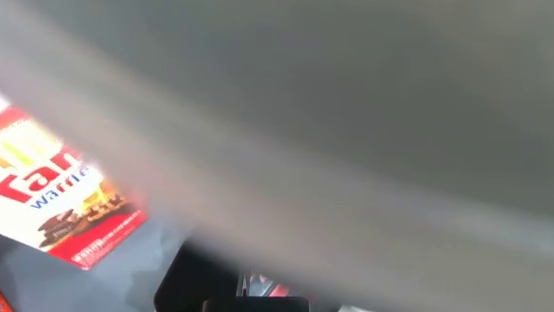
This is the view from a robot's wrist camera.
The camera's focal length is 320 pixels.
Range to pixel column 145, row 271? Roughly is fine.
Depth: 24 cm.
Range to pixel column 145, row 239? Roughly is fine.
Depth: 26 cm.
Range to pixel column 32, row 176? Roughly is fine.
Depth: 16 cm.
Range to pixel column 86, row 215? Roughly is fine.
Depth: 21 cm.
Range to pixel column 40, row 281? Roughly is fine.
Depth: 24 cm.
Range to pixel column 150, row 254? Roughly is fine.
Depth: 25 cm.
